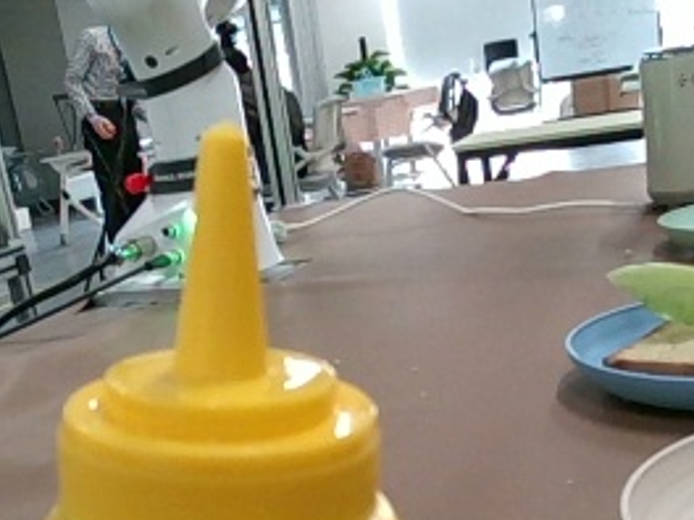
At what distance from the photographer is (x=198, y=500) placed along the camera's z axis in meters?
0.106

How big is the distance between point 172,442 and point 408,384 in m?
0.593

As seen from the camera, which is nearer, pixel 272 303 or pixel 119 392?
pixel 119 392

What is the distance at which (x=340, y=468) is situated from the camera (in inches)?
4.41

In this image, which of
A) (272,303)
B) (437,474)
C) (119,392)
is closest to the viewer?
(119,392)

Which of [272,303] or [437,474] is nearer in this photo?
[437,474]

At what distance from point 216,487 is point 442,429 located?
50.4cm

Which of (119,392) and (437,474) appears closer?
(119,392)

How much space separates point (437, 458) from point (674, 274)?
0.640 ft

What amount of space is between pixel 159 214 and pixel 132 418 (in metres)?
1.086

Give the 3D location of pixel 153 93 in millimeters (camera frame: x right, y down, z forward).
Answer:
(-215, -183, 1154)

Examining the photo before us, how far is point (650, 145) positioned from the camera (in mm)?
1214

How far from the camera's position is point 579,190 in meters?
1.514

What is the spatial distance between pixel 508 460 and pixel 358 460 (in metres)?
0.435

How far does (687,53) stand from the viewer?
1169mm

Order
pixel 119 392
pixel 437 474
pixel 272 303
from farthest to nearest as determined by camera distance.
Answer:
pixel 272 303 > pixel 437 474 > pixel 119 392

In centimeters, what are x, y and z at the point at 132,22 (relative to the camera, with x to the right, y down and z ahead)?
(-22.5, -24.6, 109.5)

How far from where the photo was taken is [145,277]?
1.181 meters

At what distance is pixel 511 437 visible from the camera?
1.865 ft

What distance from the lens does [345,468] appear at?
0.113m

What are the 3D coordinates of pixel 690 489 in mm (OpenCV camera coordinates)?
(147, 99, 433)

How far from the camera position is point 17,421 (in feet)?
2.447

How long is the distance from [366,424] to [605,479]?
1.323 ft
